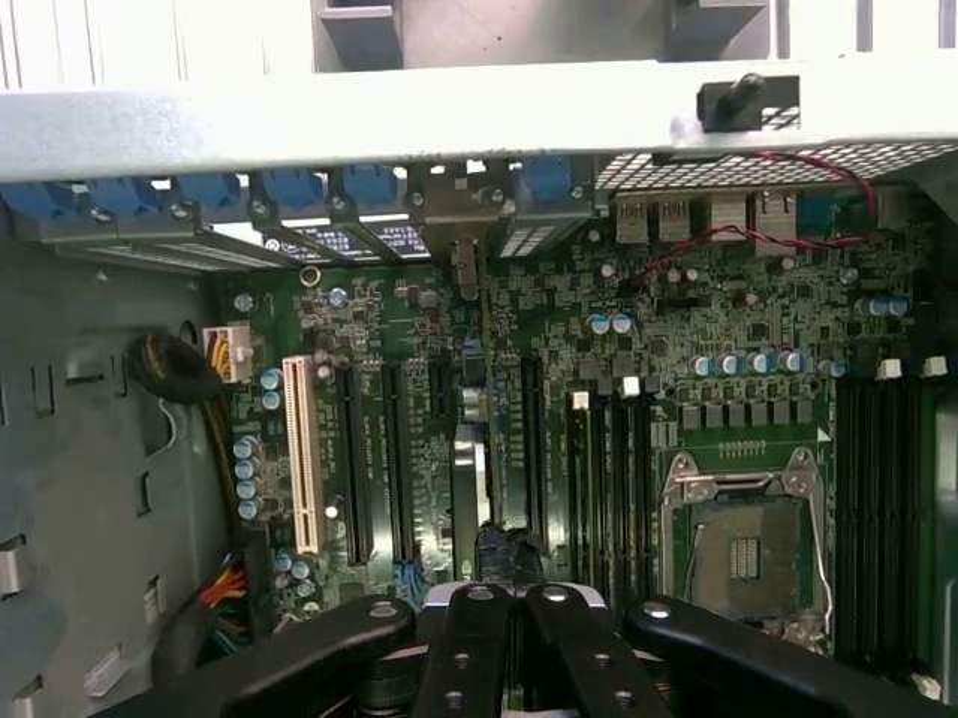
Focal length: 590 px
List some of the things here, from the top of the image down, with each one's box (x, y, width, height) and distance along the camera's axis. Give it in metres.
- red wire: [635, 153, 242, 133], 0.265 m
- blue plastic clip: [521, 156, 51, 46], 0.141 m
- blue plastic clip: [343, 165, 55, 41], 0.139 m
- blue plastic clip: [262, 169, 61, 40], 0.139 m
- blue plastic clip: [177, 174, 64, 34], 0.139 m
- blue plastic clip: [87, 178, 75, 39], 0.138 m
- blue plastic clip: [0, 182, 79, 38], 0.139 m
- green computer motherboard: [214, 221, 716, 431], 0.267 m
- blue capacitor: [888, 296, 22, 21], 0.257 m
- blue capacitor: [588, 314, 24, 21], 0.257 m
- blue capacitor: [778, 350, 26, 22], 0.258 m
- white PCI slot: [283, 356, 40, 197], 0.250 m
- black RAM slot: [521, 356, 27, 193], 0.262 m
- black RAM slot: [382, 363, 33, 198], 0.261 m
- black RAM slot: [337, 368, 36, 197], 0.260 m
- blue capacitor: [260, 368, 23, 24], 0.255 m
- blue capacitor: [262, 392, 19, 19], 0.256 m
- blue capacitor: [235, 480, 21, 20], 0.257 m
- blue capacitor: [238, 500, 21, 21], 0.258 m
- blue capacitor: [274, 552, 19, 21], 0.261 m

